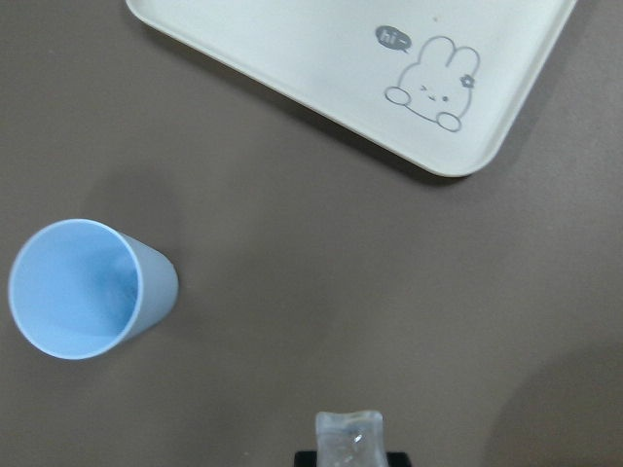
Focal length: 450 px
1. If I drew a straight line from the surface at <238, 401> to the surface at <508, 365>, how long would it be? In centimetres, please. A rough figure will do. Reply in plain English.
My estimate is 19cm.
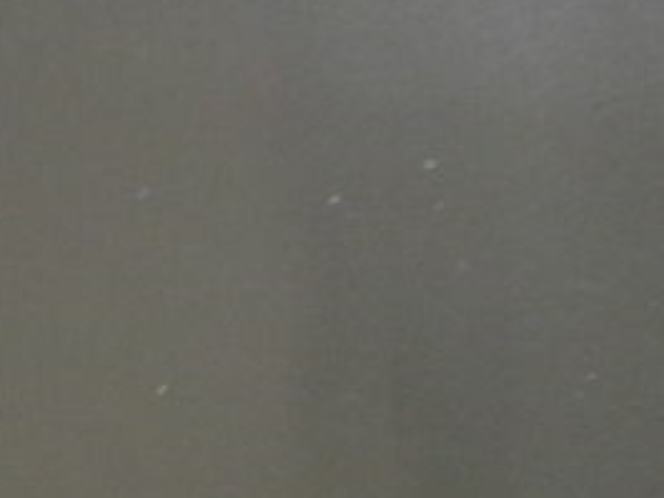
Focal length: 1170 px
2. If I drew a straight line from the surface at <509, 86> to the surface at <326, 86>, how long would it be? In centimetres, please. A rough figure will do. Reply in plain English.
My estimate is 5cm.
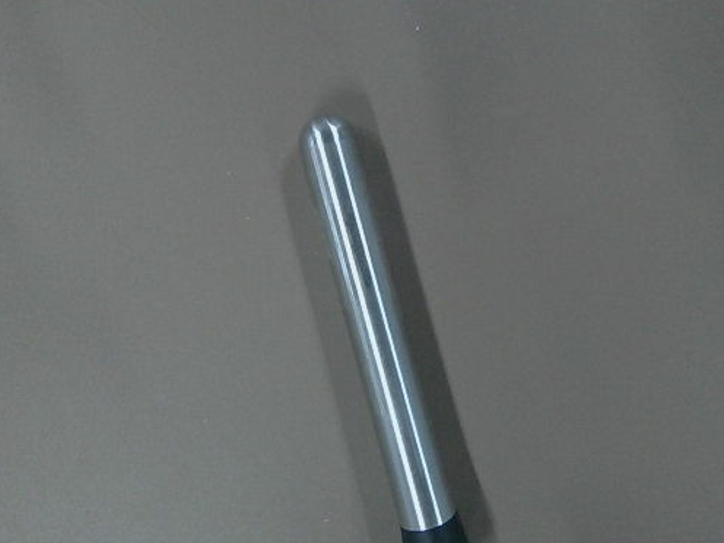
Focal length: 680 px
3. If I drew a straight line from the surface at <237, 24> to the surface at <6, 526>, how long would it be? In centimetres, please. A rough figure will do. Reply in plain English.
My estimate is 23cm.
